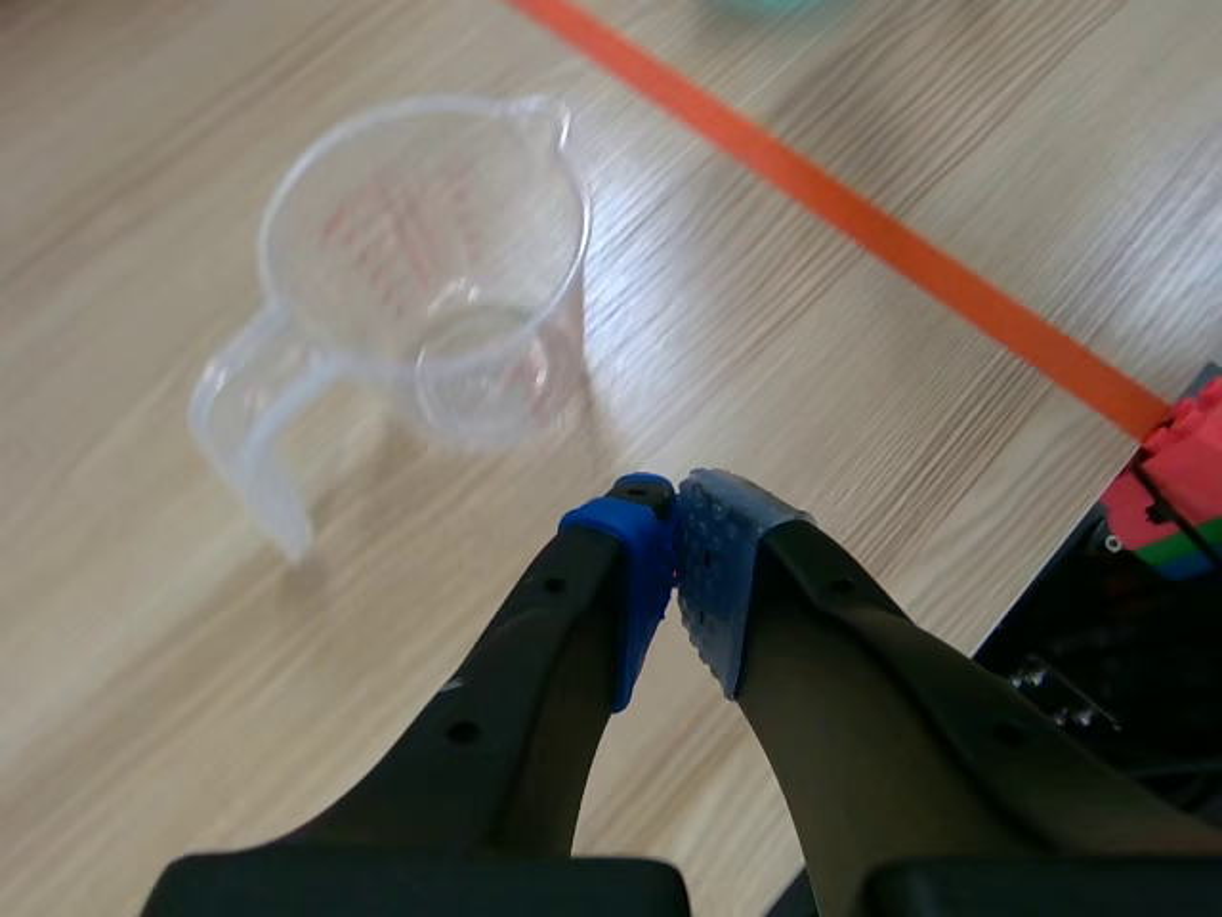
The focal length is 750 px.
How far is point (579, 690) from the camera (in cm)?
8.4
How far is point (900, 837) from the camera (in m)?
0.070
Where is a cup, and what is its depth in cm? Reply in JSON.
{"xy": [426, 234], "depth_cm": 26.1}
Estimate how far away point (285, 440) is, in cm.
28.2
